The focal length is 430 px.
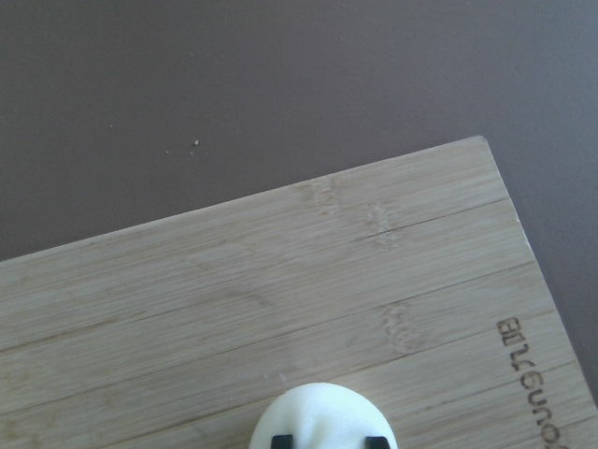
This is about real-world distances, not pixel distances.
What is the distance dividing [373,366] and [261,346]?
48 millimetres

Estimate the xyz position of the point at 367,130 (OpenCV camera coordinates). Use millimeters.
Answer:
(36, -51, 227)

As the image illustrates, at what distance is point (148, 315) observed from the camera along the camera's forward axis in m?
0.19

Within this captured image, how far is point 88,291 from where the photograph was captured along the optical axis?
0.619ft

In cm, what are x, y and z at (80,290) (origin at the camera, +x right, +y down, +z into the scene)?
(-9.5, 2.7, 18.9)

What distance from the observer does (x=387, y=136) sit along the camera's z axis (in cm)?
22.7

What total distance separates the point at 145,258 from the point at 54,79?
0.12 m

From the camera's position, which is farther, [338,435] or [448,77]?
[448,77]

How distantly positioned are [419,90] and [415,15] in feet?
0.15

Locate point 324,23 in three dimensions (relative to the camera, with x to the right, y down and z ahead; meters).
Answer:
(0.014, -0.113, 0.242)

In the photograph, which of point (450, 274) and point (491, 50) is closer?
point (450, 274)

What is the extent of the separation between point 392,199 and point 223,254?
0.268 feet

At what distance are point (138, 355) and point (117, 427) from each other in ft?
0.09

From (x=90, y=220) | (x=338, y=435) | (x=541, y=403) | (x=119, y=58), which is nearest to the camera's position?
(x=338, y=435)

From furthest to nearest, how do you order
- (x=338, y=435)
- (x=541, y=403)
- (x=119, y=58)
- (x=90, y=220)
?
(x=119, y=58) → (x=90, y=220) → (x=541, y=403) → (x=338, y=435)

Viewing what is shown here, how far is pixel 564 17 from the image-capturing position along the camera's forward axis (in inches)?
9.77

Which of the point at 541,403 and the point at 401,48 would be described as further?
the point at 401,48

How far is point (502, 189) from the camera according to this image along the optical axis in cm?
20.5

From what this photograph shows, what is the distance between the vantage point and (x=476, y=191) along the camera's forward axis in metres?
0.20

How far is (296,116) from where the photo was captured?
22.8 cm

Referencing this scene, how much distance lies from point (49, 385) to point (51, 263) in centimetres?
5.1

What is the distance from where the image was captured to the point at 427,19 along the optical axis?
9.65 inches

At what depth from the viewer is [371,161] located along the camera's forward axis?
0.22m
